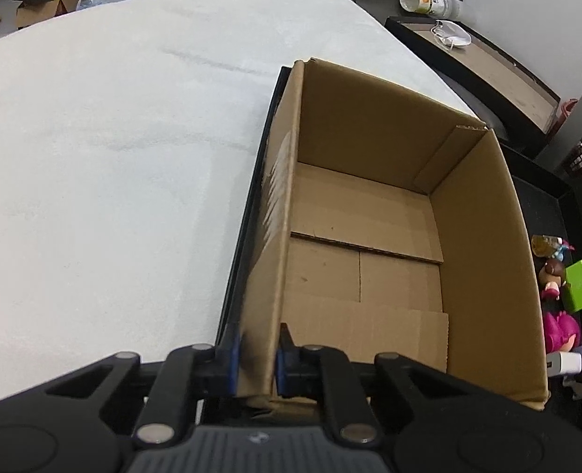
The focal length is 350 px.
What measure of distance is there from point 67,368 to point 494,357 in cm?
26.5

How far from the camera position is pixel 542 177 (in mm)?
358

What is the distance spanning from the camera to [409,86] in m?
0.415

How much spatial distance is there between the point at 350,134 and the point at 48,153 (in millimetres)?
254

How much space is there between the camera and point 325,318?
0.212 metres

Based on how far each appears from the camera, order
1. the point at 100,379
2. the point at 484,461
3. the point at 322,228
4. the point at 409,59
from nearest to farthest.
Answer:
1. the point at 484,461
2. the point at 100,379
3. the point at 322,228
4. the point at 409,59

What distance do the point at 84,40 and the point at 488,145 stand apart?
18.04 inches

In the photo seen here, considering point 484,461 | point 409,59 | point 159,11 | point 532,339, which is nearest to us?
point 484,461

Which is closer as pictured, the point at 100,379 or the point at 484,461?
the point at 484,461

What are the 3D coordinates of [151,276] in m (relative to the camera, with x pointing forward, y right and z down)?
(0.215, -0.092, 0.026)

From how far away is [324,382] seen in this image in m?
0.080

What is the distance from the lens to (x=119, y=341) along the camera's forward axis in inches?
7.41

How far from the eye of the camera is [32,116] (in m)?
0.259

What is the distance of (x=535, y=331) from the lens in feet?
0.513

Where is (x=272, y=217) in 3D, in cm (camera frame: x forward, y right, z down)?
(16.5, -0.9, -0.9)

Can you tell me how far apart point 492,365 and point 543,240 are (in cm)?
20.7

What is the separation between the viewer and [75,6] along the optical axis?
93.5 cm

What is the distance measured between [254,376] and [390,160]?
0.657ft

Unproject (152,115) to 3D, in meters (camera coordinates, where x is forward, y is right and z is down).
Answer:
(0.289, -0.126, -0.113)

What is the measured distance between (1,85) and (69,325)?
32.0 centimetres

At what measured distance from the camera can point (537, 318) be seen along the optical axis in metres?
0.157

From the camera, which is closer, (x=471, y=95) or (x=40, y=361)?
(x=40, y=361)

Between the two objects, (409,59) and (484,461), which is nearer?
(484,461)
